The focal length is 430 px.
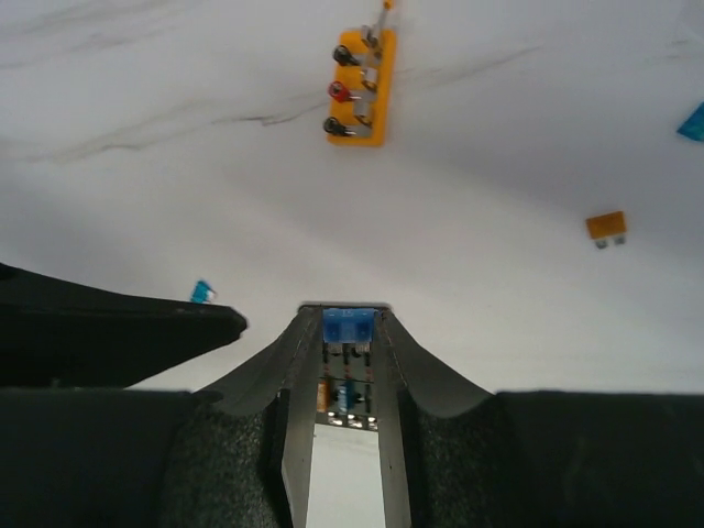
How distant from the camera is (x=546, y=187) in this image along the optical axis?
259 mm

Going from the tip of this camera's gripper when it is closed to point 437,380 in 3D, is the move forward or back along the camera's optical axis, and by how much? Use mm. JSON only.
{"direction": "back", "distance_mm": 64}

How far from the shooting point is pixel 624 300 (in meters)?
0.24

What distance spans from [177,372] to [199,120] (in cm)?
21.5

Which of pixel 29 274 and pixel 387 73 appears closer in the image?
pixel 29 274

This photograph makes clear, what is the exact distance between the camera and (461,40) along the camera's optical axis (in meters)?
0.27

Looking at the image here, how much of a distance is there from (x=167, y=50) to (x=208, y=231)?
0.544ft

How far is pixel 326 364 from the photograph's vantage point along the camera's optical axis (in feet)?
0.96

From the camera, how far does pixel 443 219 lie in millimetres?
281

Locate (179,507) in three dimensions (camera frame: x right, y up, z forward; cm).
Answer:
(-1.3, -1.7, 3.1)

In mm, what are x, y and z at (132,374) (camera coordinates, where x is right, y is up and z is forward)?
(-90, -44, 174)

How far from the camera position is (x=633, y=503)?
2.9 cm

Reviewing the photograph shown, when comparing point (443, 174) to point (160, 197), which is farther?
point (160, 197)

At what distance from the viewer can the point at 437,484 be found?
0.148 feet

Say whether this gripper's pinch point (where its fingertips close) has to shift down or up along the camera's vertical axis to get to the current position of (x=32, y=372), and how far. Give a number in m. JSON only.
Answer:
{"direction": "down", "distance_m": 0.021}

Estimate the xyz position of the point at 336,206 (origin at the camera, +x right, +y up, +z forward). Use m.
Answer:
(-0.014, 0.043, 0.310)

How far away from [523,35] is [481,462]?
0.957 ft

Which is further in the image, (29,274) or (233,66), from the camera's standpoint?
(233,66)

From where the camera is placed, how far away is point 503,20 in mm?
264

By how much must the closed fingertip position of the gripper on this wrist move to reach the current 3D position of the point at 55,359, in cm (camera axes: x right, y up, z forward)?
(-10.6, -1.6, 1.0)

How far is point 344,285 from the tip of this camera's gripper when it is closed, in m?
0.16

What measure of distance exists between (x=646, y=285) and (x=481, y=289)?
90 millimetres

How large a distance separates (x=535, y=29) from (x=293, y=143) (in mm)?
176

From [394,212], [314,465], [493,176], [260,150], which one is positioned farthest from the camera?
[260,150]

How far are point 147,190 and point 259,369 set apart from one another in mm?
347

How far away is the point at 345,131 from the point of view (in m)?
0.29

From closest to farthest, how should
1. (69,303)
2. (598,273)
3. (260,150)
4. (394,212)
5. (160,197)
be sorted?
(69,303) < (598,273) < (394,212) < (260,150) < (160,197)
